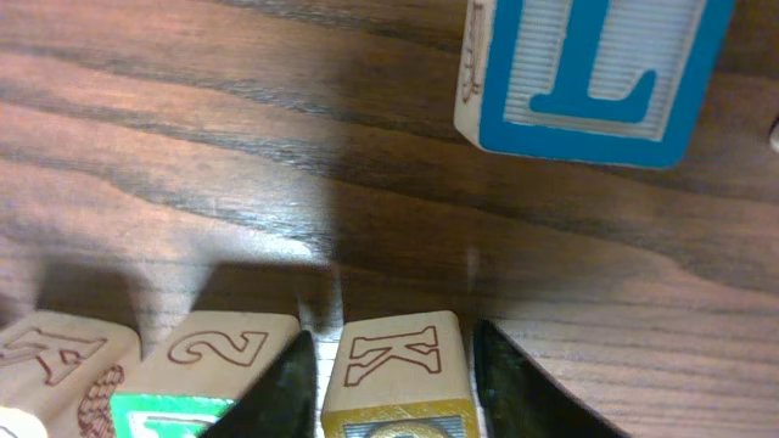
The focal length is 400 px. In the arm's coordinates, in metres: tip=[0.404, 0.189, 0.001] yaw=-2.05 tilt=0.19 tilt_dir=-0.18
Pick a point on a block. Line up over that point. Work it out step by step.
Block: pixel (398, 389)
Where the gripper would land: (384, 361)
Error right in the picture ≈ 0.003 m
Error up in the picture ≈ 0.006 m (measured in the arm's xy plane; from this camera angle, the point appears below the landing spot)
Picture right, in the arm's axes = (cos(yaw), sin(yaw)) = (cos(-2.05), sin(-2.05)) = (-0.461, -0.887)
Picture up, in the arm's axes = (-sin(yaw), cos(yaw)) = (0.887, -0.461)
Move = error right × picture right + error up × picture up = 0.003 × (-0.461, -0.887) + 0.006 × (0.887, -0.461) = (0.004, -0.005) m
Target = tip + move = (0.404, 0.189) + (0.004, -0.005) = (0.408, 0.184) m
Length of the move = √(0.004² + (-0.005)²) = 0.006 m
Lined up before moving (within 0.02 m)? 0.006 < 0.02, so yes
